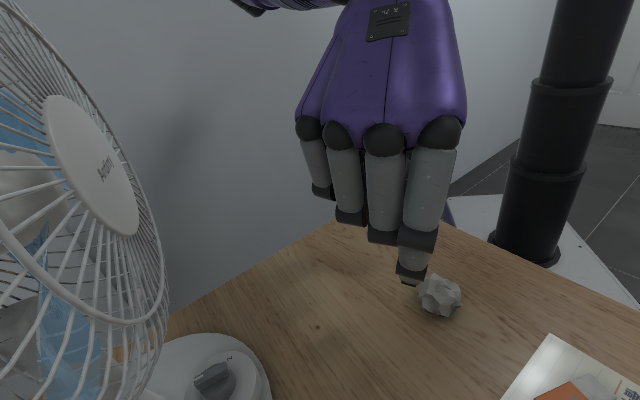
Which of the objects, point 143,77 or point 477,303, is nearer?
point 477,303

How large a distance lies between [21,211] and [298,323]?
29.3cm

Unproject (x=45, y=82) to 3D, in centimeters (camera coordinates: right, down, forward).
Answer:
(-13.2, -5.6, 13.6)

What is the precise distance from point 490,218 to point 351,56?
1.107 m

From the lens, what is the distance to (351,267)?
42.0 cm

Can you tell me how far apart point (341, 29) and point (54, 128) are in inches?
9.09

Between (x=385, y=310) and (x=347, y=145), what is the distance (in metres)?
0.232

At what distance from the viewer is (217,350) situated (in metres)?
0.322

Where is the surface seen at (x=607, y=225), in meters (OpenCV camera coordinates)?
(1.364, 0.121, 1.347)

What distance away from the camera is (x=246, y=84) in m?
0.888

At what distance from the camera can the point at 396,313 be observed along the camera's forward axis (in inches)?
13.60

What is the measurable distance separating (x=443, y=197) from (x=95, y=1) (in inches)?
33.64

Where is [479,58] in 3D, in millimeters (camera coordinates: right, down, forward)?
(872, -774, 1553)

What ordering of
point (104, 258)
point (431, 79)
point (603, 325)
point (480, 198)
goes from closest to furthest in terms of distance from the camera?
point (431, 79)
point (603, 325)
point (104, 258)
point (480, 198)

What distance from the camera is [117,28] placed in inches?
26.44

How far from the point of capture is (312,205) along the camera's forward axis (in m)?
1.227

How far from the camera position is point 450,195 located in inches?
69.20

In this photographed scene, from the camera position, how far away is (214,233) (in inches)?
39.57

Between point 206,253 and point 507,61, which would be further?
point 507,61

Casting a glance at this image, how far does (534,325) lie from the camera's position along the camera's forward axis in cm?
30.6

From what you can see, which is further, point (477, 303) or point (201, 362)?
point (477, 303)

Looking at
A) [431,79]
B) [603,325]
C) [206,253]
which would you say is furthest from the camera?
[206,253]

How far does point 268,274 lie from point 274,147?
2.180ft
